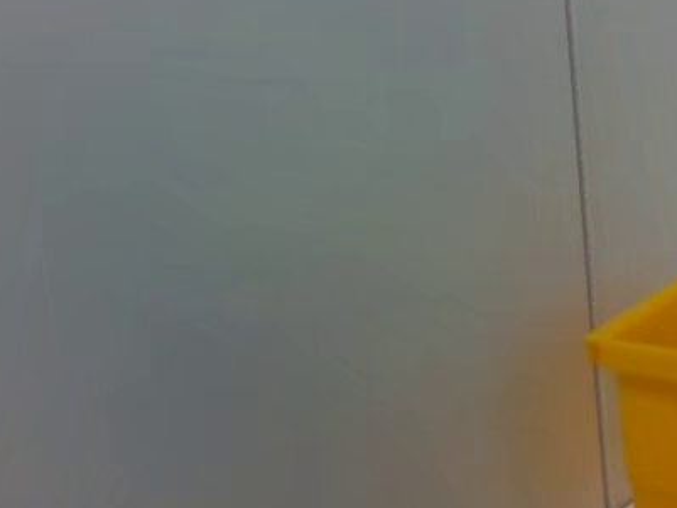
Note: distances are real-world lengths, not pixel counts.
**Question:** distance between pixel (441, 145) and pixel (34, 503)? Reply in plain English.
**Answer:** That's roughly 18.9 cm.

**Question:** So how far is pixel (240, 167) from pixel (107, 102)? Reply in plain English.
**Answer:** They're about 5.1 cm apart.

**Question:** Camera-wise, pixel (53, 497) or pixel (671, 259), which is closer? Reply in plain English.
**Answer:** Pixel (53, 497) is nearer.

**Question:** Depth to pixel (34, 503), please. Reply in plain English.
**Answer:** Close to 28.2 cm.

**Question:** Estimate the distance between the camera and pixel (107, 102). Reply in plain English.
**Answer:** About 28.3 cm.

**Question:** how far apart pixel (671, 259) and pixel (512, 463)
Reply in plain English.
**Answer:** It comes to 13.4 cm.

